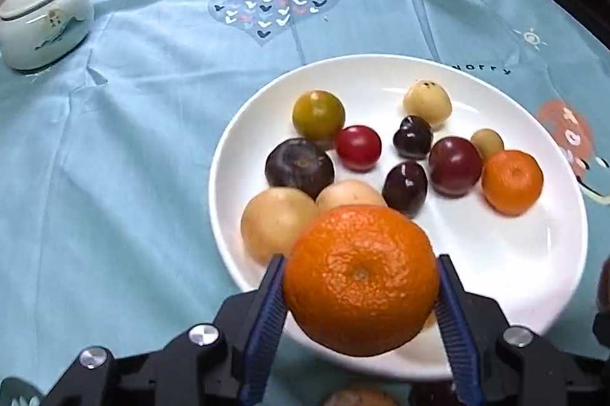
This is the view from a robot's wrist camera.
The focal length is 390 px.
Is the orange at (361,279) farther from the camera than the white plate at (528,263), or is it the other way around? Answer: The white plate.
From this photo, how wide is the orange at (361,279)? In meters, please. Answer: 0.042 meters, roughly.
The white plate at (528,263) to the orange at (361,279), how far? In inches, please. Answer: Approximately 7.5 inches.
